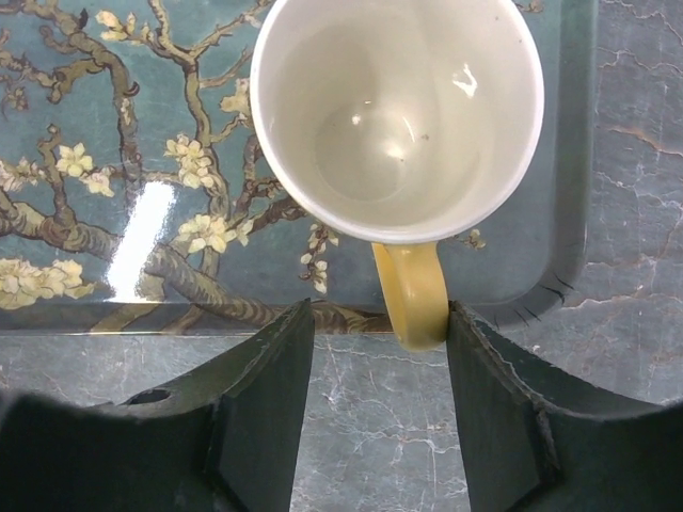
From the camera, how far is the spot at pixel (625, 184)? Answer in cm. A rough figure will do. 24 centimetres
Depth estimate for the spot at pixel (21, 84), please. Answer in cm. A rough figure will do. 22 centimetres
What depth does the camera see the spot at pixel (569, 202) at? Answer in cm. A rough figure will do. 23 centimetres
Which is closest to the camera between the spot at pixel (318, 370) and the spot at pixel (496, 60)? The spot at pixel (496, 60)
